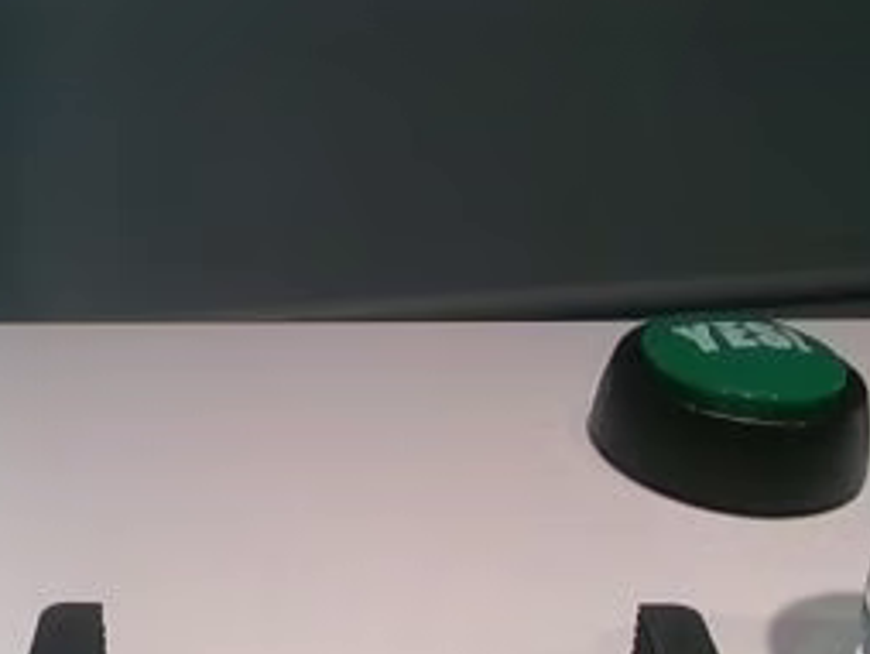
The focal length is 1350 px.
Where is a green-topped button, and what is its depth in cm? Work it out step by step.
Position in the image: (734, 416)
Opposite edges: (597, 397), (865, 430)
Apparent size = √((865 − 597)² + (430 − 397)²) = 270 px
True size ≈ 8.0 cm
Distance = focal length × true size / apparent size = 1350 × 8.0 / 270 = 40.0 cm
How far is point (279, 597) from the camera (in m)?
0.35
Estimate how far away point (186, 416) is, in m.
0.44
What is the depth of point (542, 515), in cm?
39.8
